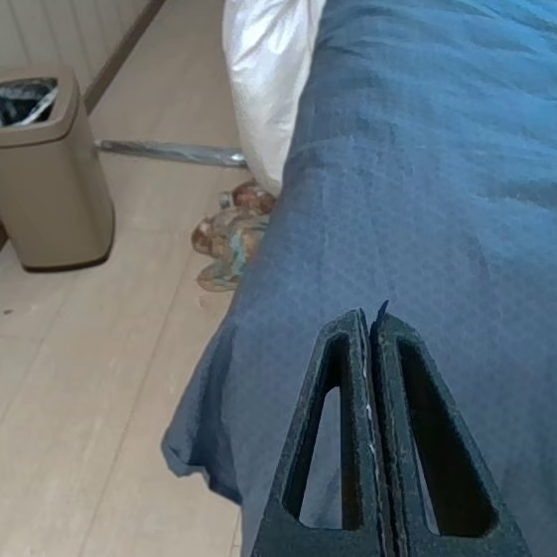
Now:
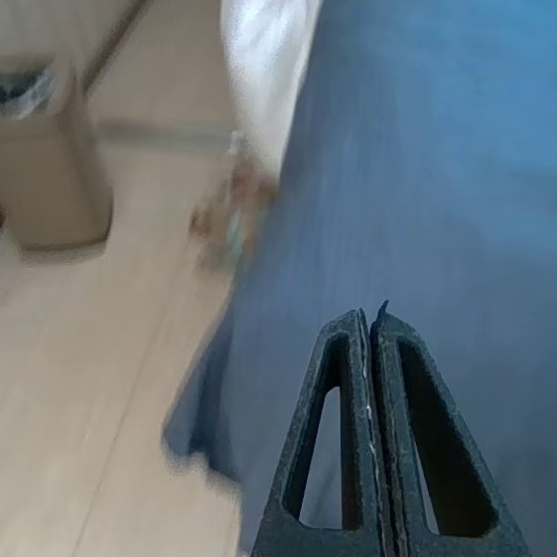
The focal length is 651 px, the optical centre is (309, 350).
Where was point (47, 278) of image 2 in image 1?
[49, 294]
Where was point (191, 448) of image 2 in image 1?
[191, 462]
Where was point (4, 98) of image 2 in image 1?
[9, 117]
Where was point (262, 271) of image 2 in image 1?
[262, 278]
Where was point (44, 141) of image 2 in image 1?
[46, 158]
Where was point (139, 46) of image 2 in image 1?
[142, 65]
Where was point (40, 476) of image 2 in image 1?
[40, 492]
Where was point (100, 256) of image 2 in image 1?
[102, 273]
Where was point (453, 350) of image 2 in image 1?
[455, 356]
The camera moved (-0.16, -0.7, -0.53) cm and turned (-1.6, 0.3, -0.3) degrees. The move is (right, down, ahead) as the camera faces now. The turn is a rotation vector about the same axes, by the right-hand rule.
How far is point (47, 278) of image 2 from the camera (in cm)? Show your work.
Same point in image 1: (49, 294)
Lens distortion: small
With the camera's turn undone = (49, 294) rotated by (1.6, -0.3, 0.3) degrees = (45, 274)
Shift in y = 274 - 278 = -4 px, too small to triangulate
Estimated depth ≈ 121.7 cm
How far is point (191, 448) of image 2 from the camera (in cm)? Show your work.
Same point in image 1: (191, 462)
Lens distortion: small
With the camera's turn undone = (191, 462) rotated by (1.6, -0.3, 0.3) degrees = (187, 443)
Shift in y = 443 - 448 = -5 px, too small to triangulate
Estimated depth ≈ 48.8 cm
